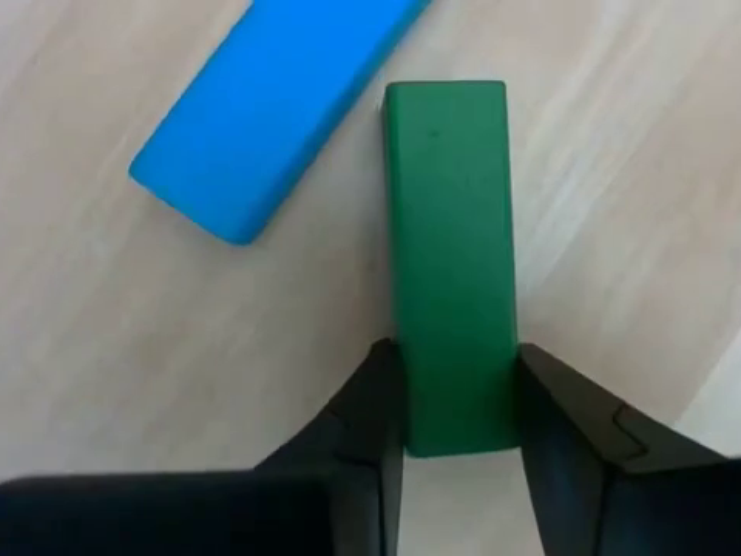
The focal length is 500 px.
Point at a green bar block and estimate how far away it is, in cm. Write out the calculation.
Position in the image: (445, 116)
Opposite edges: (444, 83), (461, 453)
Size in pixels = sqrt((461 - 444)^2 + (453 - 83)^2) = 370 px
Real size ≈ 7.1 cm
Distance from the camera = focal length * real size / size in pixels = 500 * 7.1 / 370 = 9.6 cm
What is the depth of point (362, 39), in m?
0.090
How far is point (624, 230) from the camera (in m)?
0.109
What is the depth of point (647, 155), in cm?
10.9
